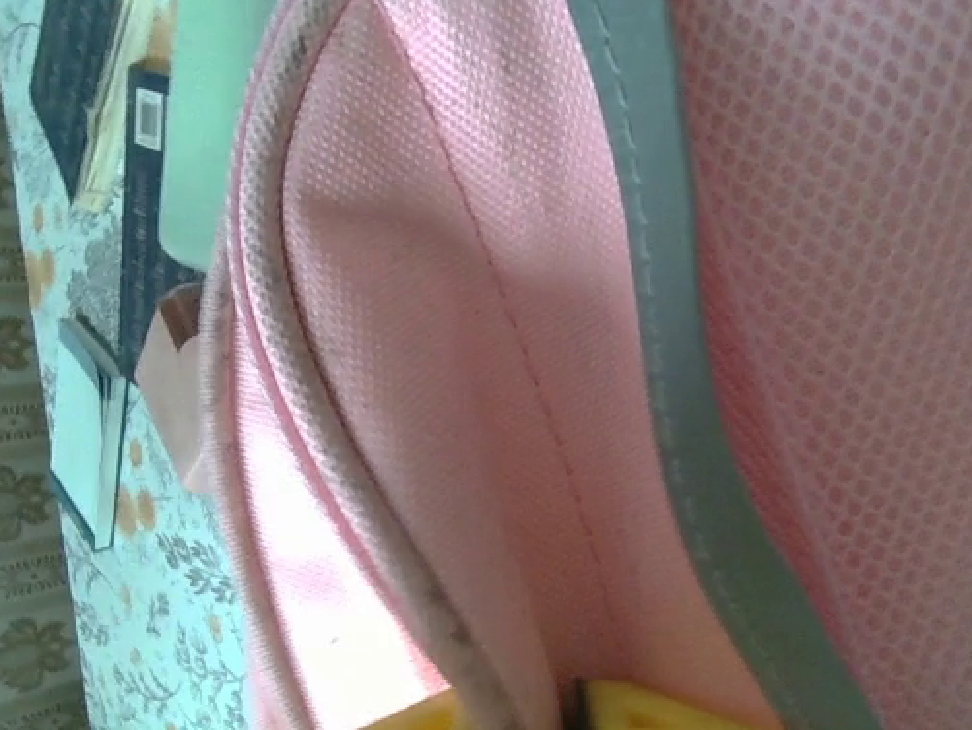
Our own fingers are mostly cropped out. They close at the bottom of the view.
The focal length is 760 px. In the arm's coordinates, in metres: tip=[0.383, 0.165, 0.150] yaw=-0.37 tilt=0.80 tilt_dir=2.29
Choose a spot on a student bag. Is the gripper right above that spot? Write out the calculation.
Student bag: pixel (468, 354)
Going straight down, the gripper lands at: (889, 524)
Gap right in the picture ~ -0.009 m
Gap up in the picture ~ 0.045 m
Picture right, in the arm's axes = (cos(yaw), sin(yaw)) = (cos(-0.37), sin(-0.37)) = (0.932, -0.362)
Picture up, in the arm's axes = (-sin(yaw), cos(yaw)) = (0.362, 0.932)
Move = gap right * picture right + gap up * picture up = -0.009 * (0.932, -0.362) + 0.045 * (0.362, 0.932) = (0.008, 0.045) m
New position = tip + move = (0.383, 0.165) + (0.008, 0.045) = (0.391, 0.210) m
Distance to move = sqrt(0.008**2 + 0.045**2) = 0.046 m
Lined up (within 0.02 m)? 0.046 >= 0.02, so no
